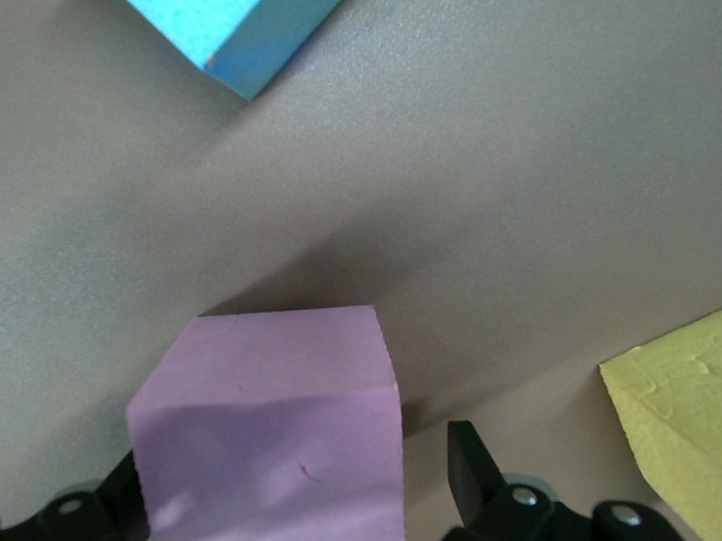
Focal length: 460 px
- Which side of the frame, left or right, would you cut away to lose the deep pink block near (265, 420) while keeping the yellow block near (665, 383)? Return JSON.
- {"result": "left"}
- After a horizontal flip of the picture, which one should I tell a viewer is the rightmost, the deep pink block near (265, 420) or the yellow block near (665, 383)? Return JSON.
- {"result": "the deep pink block"}
